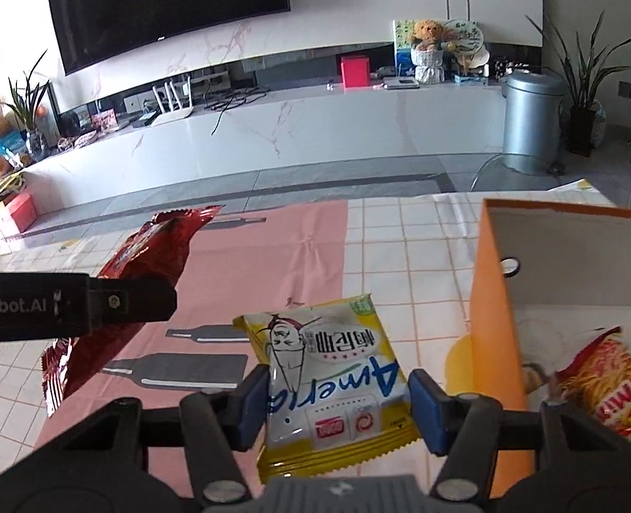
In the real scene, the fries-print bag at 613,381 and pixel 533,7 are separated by 197.1 centimeters, point to point.
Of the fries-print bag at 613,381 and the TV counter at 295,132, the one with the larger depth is the TV counter.
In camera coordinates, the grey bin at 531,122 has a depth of 135.0 centimeters.
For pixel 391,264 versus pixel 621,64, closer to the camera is pixel 391,264.
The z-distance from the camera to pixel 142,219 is 159.8 centimeters.
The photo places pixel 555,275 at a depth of 32.2 centimeters.
